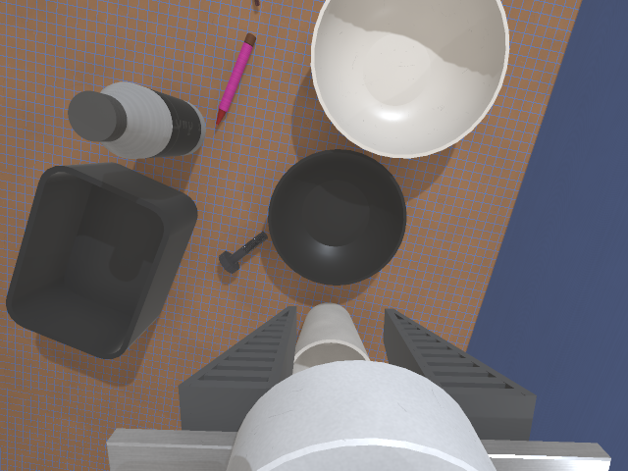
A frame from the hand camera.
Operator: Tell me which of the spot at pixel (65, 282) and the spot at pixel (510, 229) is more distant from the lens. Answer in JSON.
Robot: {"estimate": "spot at pixel (510, 229)"}
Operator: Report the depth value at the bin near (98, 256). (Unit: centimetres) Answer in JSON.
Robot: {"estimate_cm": 39.5}
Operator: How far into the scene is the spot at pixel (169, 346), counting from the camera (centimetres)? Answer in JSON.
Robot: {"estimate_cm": 42.2}
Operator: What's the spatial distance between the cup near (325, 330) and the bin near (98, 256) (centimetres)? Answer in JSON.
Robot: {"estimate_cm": 25.9}
